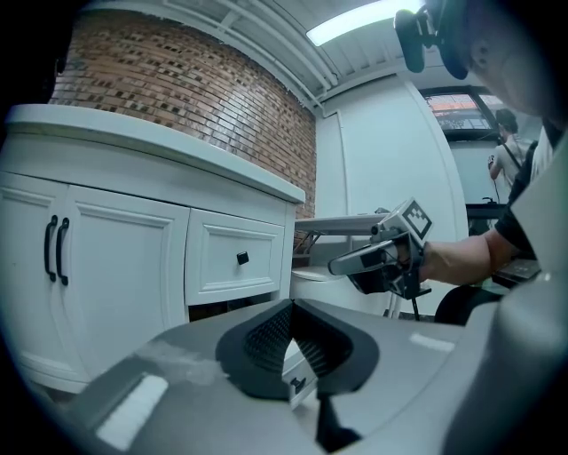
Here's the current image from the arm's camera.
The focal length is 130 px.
Is distance camera to the surface at <375, 145> smaller than 150 cm?

yes

Which one is more distant from the lens: the surface at <329, 245> or the surface at <240, 273>?

the surface at <329, 245>

So how far away from us is the surface at <216, 181> in this picture?

about 30.0 cm

